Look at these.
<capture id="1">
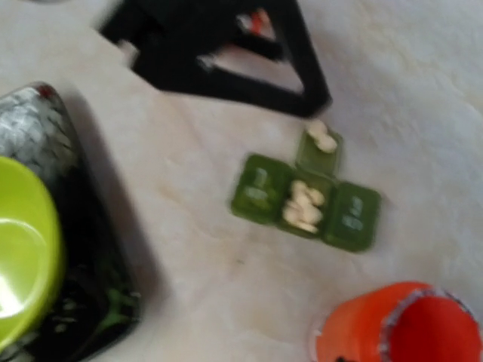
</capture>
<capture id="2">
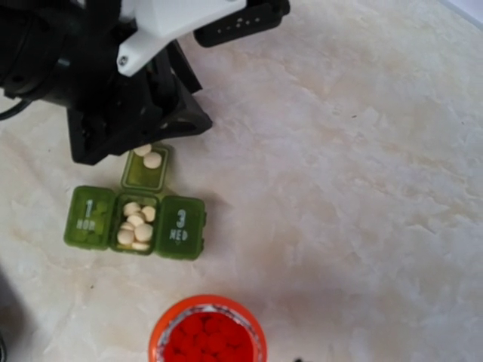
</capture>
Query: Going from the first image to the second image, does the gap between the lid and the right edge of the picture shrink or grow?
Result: grow
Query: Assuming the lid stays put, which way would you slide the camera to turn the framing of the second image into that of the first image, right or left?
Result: left
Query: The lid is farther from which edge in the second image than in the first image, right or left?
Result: right
